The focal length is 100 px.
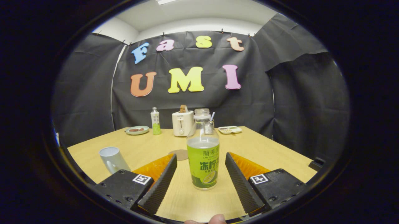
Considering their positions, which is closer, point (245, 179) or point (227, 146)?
point (245, 179)

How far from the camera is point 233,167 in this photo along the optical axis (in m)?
0.105

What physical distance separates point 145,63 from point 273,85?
54.87 inches

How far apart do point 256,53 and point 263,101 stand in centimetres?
65.9

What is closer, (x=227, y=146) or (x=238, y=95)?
(x=227, y=146)

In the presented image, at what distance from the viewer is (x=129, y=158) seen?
11.09 inches

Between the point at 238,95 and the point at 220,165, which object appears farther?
the point at 238,95

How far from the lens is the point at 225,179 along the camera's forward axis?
0.682ft

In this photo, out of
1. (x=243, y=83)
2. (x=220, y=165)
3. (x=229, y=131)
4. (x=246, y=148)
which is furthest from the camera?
(x=243, y=83)

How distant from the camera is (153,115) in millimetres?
638

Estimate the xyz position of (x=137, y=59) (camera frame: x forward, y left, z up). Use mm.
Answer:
(844, 789, 765)

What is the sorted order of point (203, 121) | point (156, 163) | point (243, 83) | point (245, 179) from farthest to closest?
point (243, 83), point (203, 121), point (156, 163), point (245, 179)

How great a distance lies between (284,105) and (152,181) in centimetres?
101.4

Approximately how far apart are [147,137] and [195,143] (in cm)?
56.9

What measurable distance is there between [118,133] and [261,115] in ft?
4.370

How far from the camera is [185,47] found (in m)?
0.855

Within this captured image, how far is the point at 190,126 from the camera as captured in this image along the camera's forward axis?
2.023 ft

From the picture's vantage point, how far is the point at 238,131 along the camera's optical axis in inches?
25.05

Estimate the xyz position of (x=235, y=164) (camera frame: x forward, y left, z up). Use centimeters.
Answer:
(10.4, -4.2, -7.2)

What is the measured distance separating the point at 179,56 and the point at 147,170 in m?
1.106

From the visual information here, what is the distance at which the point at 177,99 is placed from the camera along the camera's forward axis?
90.1 cm

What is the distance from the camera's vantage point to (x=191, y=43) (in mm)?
847

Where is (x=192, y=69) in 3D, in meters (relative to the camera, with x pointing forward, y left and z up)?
(0.885, 0.099, 0.506)
